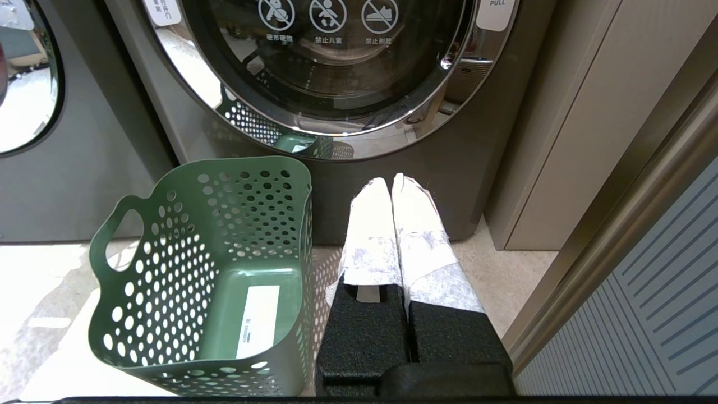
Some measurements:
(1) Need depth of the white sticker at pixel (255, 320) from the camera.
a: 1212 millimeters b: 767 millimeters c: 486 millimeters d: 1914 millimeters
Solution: b
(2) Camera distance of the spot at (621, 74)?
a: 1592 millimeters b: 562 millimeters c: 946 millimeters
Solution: b
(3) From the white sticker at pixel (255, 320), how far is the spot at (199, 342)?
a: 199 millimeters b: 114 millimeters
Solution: b
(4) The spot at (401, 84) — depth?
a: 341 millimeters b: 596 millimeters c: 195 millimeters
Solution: b
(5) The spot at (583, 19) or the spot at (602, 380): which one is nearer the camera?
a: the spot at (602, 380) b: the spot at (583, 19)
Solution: a
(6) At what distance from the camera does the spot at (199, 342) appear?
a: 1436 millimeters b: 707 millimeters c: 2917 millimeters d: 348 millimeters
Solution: b
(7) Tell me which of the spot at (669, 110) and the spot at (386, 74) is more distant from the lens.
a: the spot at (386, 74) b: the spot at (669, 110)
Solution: a
